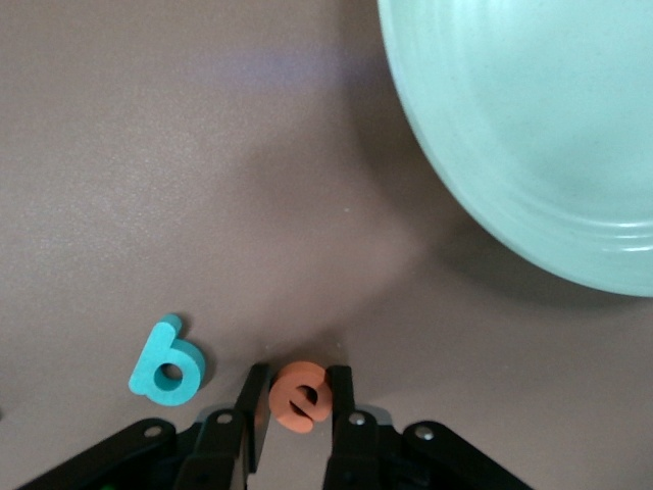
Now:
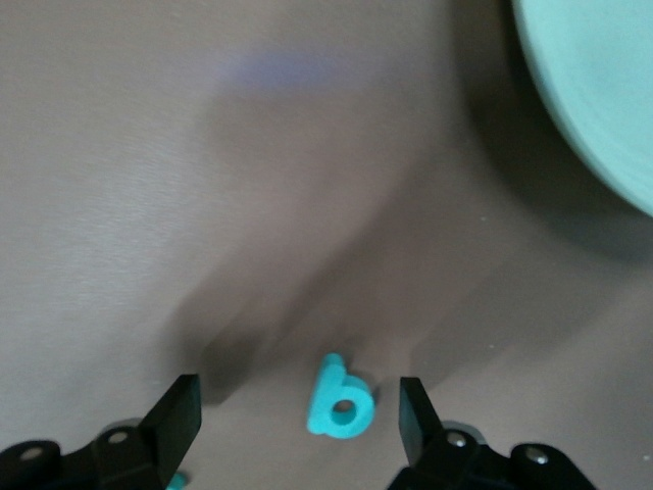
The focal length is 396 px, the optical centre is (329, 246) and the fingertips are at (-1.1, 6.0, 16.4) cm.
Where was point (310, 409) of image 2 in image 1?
[135, 366]
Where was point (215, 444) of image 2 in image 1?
[32, 387]
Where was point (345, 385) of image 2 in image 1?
[173, 347]
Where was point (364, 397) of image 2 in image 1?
[192, 365]
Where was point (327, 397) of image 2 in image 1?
[153, 357]
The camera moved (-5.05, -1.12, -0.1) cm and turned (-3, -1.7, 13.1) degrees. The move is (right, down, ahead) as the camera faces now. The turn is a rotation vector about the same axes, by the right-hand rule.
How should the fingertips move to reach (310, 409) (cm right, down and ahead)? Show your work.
Match in image 1: (135, 366)
Lens distortion: small
With the camera's turn undone = (135, 366) rotated by (3, 1.7, -13.1) degrees = (181, 381)
Parallax in x = 181 - 310 = -129 px
Pixels from centre = 181 - 329 = -148 px
Depth = (focal length · move right - pixels from centre · move ahead) / parallax = (396 · (-5.05) - (-148) · (-0.1)) / (-129) = (-1999.8 - 14.8) / (-129) = -2014.6 / (-129) = 15.6 cm
Right of the camera = (x - centre x) · depth / focal length = (310 - 329) · 15.6 / 396 = -0.7 cm
Down from the camera = (y - centre y) · depth / focal length = (409 - 246) · 15.6 / 396 = 6.4 cm
From the fingertips = (right, down, depth) - fingertips = (-0.7, 6.4, 15.6) - (-1.1, 6.0, 16.4) = (0.4, 0.4, -0.8) cm
Would the fingertips close on that exact spot? yes
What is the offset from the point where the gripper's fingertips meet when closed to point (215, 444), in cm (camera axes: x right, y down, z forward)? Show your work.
Match in image 1: (32, 387)
Lens distortion: small
With the camera's turn undone = (32, 387) rotated by (3, 1.7, -13.1) degrees = (91, 421)
Parallax in x = 91 - 215 = -124 px
Pixels from centre = 91 - 329 = -238 px
Depth = (focal length · move right - pixels from centre · move ahead) / parallax = (396 · (-5.05) - (-238) · (-0.1)) / (-124) = (-1999.8 - 23.8) / (-124) = -2023.6 / (-124) = 16.3 cm
Right of the camera = (x - centre x) · depth / focal length = (215 - 329) · 16.3 / 396 = -4.7 cm
Down from the camera = (y - centre y) · depth / focal length = (444 - 246) · 16.3 / 396 = 8.2 cm
From the fingertips = (right, down, depth) - fingertips = (-4.7, 8.2, 16.3) - (-1.1, 6.0, 16.4) = (-3.6, 2.2, -0.1) cm
Would the fingertips close on that exact spot? no
